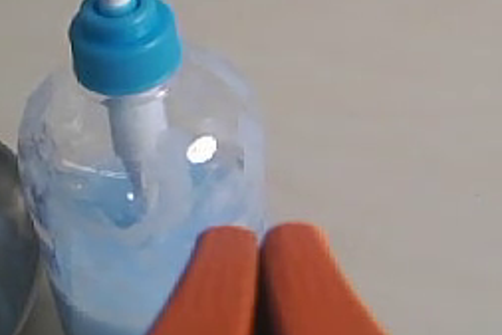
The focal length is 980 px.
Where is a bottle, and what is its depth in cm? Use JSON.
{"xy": [135, 209], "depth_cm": 32.3}
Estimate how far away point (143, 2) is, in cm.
31.0
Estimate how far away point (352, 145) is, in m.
0.565
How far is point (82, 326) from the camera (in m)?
0.356
